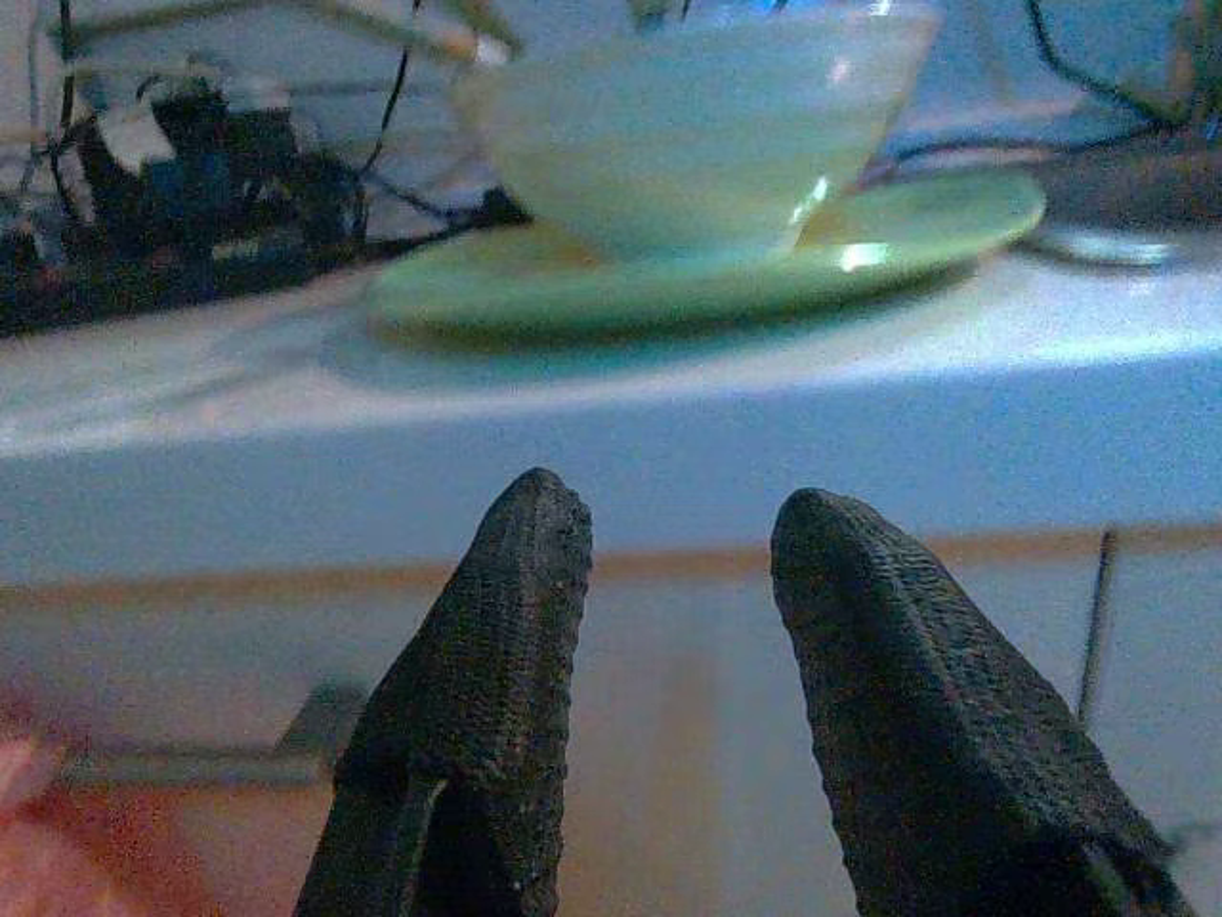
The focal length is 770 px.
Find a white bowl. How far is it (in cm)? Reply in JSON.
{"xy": [697, 138], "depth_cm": 21.2}
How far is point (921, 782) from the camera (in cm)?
6.2
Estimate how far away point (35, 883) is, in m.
0.208
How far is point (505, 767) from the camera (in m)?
0.060
